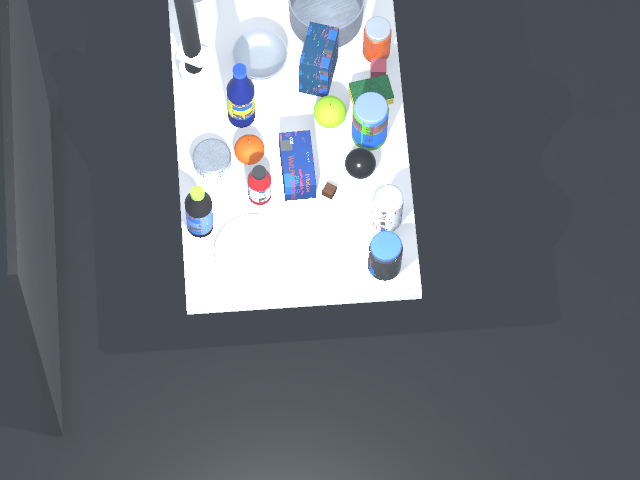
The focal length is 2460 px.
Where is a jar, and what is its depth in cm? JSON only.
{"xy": [385, 255], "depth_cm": 520.9}
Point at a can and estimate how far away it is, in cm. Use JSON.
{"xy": [387, 208], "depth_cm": 525.2}
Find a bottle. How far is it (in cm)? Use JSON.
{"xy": [199, 212], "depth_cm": 523.0}
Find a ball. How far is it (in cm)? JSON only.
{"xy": [360, 163], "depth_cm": 535.3}
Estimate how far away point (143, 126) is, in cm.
631.0
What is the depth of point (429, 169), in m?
6.274
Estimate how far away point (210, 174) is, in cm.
538.1
